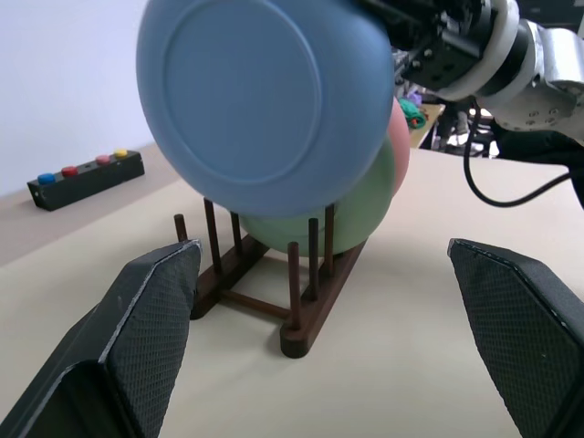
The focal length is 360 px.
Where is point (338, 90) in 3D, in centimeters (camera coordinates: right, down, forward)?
(2.7, -7.3, 20.0)

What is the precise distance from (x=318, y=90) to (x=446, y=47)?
7.9 centimetres

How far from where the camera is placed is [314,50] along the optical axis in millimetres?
192

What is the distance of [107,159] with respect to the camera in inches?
23.00

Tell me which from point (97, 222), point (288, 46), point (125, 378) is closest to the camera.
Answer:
point (125, 378)

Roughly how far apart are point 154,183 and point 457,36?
1.684 ft

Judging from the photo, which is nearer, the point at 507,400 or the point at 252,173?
the point at 507,400

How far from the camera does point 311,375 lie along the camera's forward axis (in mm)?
259

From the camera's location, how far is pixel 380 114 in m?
0.215

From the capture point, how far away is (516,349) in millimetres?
72

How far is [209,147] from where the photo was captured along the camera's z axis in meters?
0.238

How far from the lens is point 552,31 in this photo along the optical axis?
0.241 metres

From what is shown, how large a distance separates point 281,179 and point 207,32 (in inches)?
3.71

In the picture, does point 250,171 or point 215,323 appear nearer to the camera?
point 250,171

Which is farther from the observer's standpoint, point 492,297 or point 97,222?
point 97,222

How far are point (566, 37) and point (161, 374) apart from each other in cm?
31.2

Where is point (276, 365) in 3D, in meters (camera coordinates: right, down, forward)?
(-0.011, 0.107, 0.268)

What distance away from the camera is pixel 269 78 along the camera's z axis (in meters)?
0.203

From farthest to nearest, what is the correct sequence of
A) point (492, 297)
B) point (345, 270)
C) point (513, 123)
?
point (345, 270), point (513, 123), point (492, 297)

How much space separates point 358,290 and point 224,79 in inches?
8.91

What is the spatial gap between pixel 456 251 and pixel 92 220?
496mm

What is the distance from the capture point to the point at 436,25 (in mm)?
206

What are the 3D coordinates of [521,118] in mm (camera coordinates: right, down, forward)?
(165, -74, 254)
